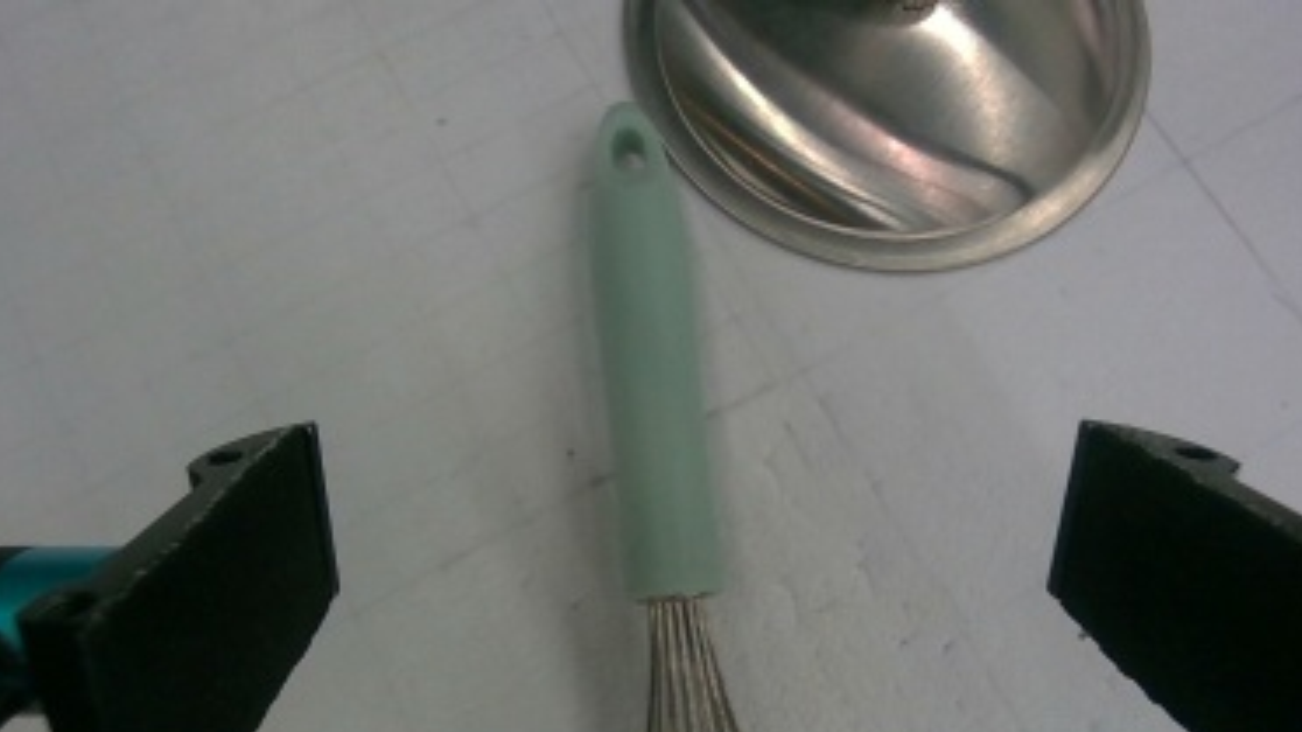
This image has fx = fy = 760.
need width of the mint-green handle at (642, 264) 2.1 cm.
